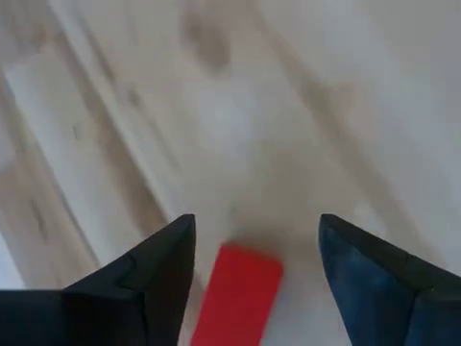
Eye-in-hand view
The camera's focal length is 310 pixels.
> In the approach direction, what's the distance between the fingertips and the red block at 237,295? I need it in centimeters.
2.2 centimeters
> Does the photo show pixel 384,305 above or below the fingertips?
below
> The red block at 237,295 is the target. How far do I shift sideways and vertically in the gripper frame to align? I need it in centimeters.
left by 0.8 centimeters, down by 4.7 centimeters
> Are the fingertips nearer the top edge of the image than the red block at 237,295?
yes
